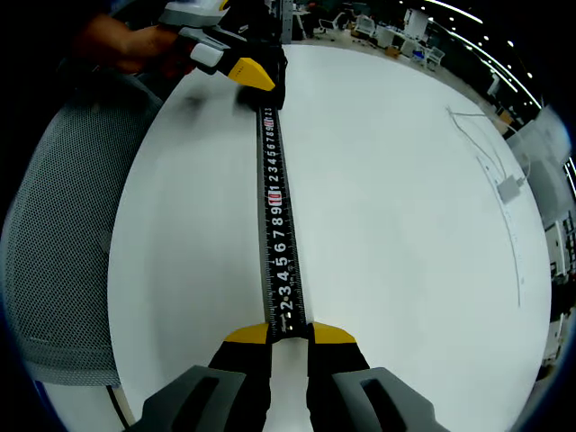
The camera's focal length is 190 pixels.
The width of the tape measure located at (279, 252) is 22 millimetres.
